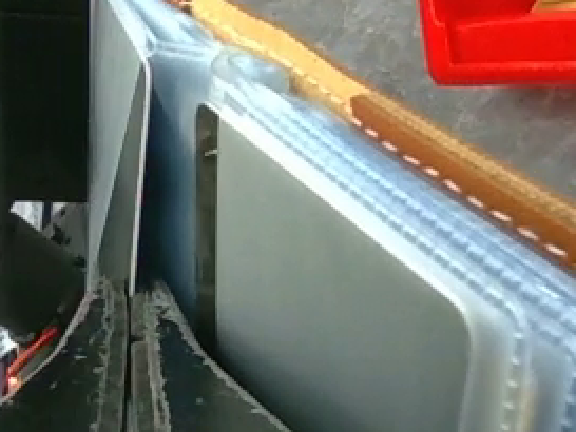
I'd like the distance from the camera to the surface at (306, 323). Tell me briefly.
Around 3.9 inches.
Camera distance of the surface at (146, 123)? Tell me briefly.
The surface at (146, 123) sits about 5.0 inches away.
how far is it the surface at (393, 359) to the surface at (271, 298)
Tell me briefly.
That's roughly 0.9 inches.
